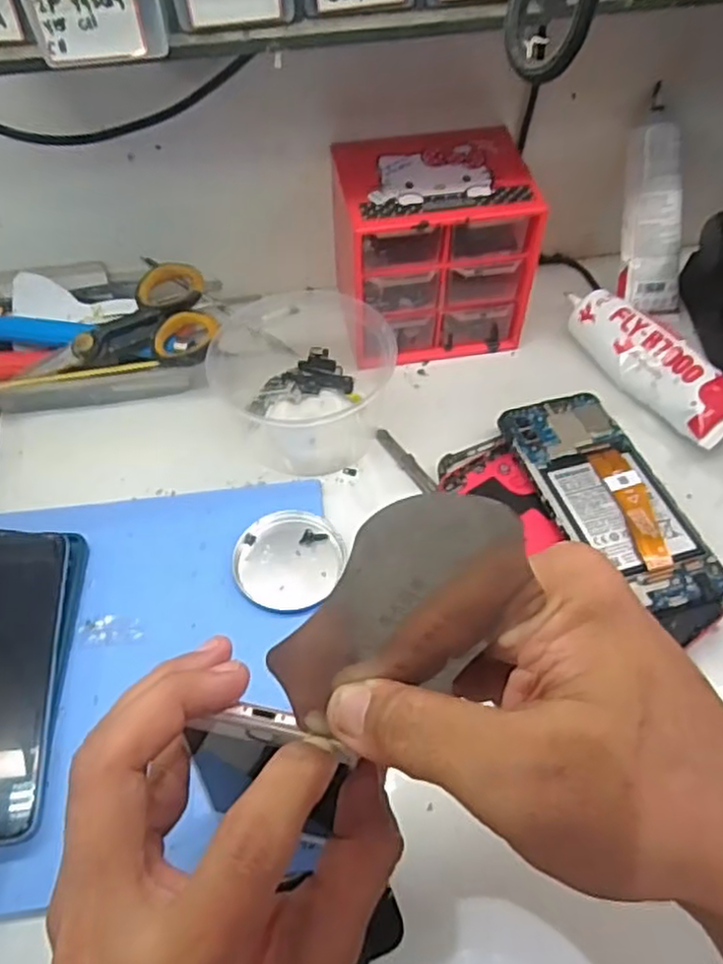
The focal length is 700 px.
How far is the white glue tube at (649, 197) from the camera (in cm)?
50.1
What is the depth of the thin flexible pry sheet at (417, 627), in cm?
20.2
